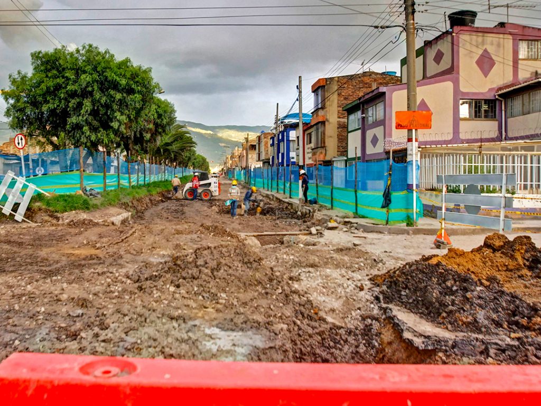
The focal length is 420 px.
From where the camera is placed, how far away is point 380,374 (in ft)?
4.59

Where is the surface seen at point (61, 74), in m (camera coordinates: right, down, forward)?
(-8.24, -5.08, 16.73)

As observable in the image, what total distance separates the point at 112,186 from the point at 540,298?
68.2 ft

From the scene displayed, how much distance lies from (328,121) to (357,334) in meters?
31.3

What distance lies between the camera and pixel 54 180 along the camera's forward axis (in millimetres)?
16219

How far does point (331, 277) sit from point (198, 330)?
9.45 feet

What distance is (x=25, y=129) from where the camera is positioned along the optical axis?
19.2 m

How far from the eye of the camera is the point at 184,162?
225 feet

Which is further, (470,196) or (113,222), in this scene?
(113,222)

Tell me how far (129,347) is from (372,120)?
2233 centimetres

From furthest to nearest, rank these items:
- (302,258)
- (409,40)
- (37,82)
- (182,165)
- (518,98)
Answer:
(182,165), (518,98), (37,82), (409,40), (302,258)

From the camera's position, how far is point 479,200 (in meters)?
9.77

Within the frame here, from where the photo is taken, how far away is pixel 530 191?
14.5 metres

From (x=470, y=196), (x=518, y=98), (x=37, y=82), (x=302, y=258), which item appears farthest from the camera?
(x=518, y=98)

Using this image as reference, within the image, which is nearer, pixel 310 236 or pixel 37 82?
pixel 310 236

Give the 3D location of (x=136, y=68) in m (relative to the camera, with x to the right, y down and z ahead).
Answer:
(-5.90, -5.88, 18.61)

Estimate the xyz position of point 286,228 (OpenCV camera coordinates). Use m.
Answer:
(0.52, 0.81, 13.73)

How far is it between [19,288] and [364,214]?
34.0 feet

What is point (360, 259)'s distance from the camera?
26.5 ft

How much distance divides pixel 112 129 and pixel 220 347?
16.2 meters

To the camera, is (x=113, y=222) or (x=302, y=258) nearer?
(x=302, y=258)

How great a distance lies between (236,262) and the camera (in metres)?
6.96

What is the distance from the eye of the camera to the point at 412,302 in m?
5.25
